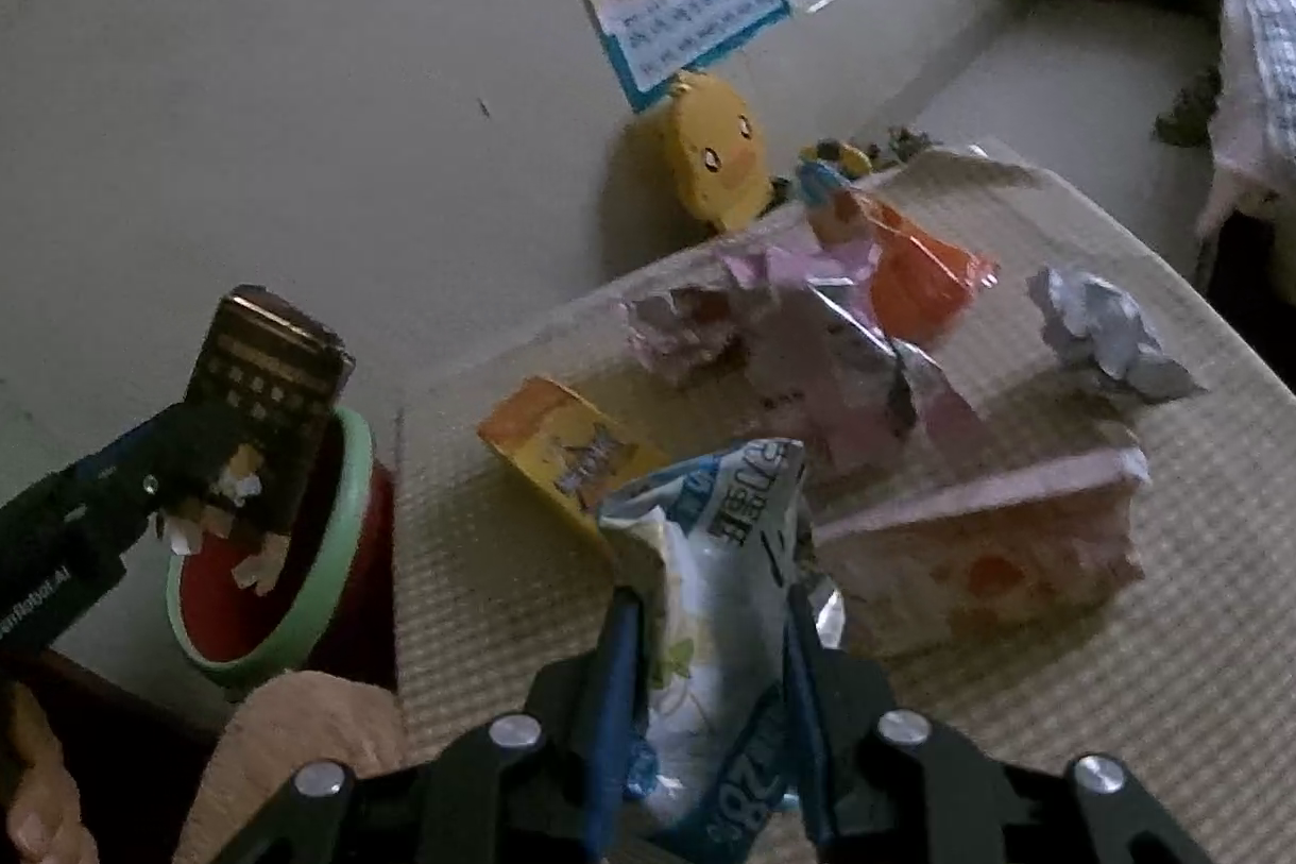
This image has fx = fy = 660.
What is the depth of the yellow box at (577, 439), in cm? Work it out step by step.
True size ≈ 5.6 cm
Endpoints: (537, 491), (601, 411)
Size in the image = √((601 − 537)² + (491 − 411)²) = 102 px
Distance = focal length × true size ÷ size in the image = 660 × 5.6 ÷ 102 = 36.2 cm
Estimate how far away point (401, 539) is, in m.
0.390
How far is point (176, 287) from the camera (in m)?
0.462
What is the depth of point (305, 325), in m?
0.176
